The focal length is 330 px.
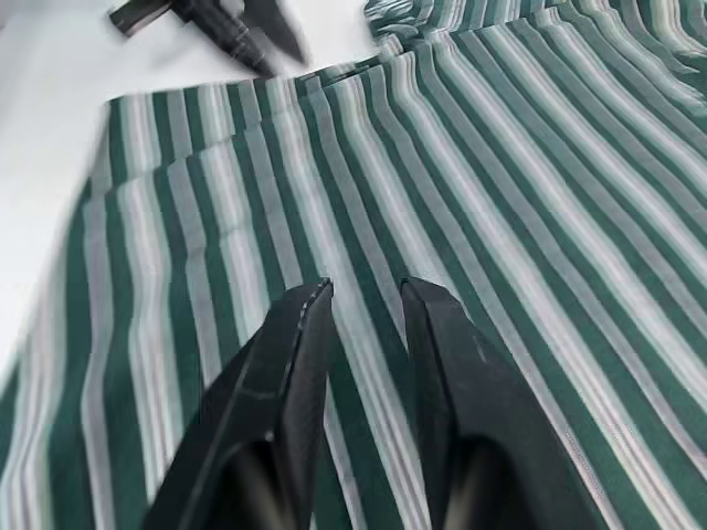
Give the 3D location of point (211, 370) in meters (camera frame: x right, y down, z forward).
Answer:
(-0.056, 0.034, 0.128)

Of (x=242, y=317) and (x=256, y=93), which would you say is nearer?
(x=242, y=317)

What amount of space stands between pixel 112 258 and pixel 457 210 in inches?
6.42

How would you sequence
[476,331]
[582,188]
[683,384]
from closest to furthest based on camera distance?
[476,331], [683,384], [582,188]

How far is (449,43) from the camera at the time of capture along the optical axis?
0.21 m

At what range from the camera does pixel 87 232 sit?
16.3cm

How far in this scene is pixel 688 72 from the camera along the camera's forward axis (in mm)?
193

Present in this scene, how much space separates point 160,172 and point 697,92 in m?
0.30

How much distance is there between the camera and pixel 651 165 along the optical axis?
0.17 metres

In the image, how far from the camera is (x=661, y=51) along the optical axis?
204 millimetres

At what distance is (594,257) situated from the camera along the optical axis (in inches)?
5.64

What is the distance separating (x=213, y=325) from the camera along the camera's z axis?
137 mm

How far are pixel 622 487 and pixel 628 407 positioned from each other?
2.6 centimetres

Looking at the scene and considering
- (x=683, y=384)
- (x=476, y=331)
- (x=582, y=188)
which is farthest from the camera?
(x=582, y=188)

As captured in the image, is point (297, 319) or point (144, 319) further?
point (144, 319)

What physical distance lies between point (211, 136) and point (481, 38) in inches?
7.12

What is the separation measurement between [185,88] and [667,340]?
278mm

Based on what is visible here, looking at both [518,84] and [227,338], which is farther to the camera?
[518,84]

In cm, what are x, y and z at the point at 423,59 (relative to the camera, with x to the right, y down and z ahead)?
(4.1, -13.7, 20.8)

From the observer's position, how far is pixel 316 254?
15.1 centimetres

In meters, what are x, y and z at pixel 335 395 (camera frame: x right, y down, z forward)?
(-0.008, 0.041, 0.120)

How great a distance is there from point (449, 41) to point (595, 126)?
0.345 ft

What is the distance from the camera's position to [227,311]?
0.14 m
